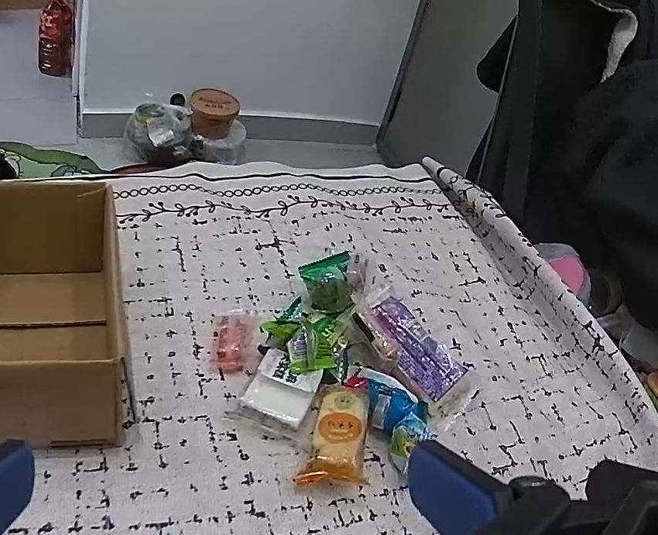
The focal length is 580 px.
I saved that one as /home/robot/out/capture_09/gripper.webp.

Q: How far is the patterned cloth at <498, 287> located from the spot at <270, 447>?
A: About 32 cm
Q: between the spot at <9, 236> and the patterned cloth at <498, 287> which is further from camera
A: The patterned cloth at <498, 287>
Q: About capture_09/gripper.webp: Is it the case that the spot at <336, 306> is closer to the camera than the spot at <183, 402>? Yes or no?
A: No
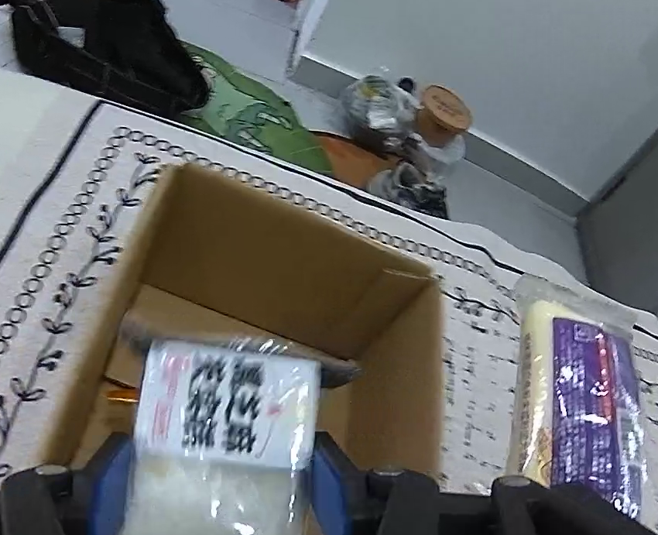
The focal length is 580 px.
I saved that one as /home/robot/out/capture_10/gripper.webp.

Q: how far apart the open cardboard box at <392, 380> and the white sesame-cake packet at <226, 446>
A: About 18 cm
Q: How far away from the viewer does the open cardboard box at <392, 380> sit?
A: About 30 cm
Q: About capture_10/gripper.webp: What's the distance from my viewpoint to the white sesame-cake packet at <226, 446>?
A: About 13 cm
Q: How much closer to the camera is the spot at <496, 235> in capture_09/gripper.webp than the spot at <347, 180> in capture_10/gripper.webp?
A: 56 cm
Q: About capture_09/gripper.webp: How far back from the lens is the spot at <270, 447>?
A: About 41 cm
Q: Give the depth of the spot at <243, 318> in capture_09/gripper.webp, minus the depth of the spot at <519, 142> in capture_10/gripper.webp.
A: -98 cm
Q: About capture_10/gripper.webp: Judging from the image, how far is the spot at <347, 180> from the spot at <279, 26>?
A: About 59 cm
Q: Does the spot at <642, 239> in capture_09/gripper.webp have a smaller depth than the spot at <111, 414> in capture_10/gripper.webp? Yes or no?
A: No
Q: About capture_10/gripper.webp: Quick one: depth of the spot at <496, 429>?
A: About 38 cm
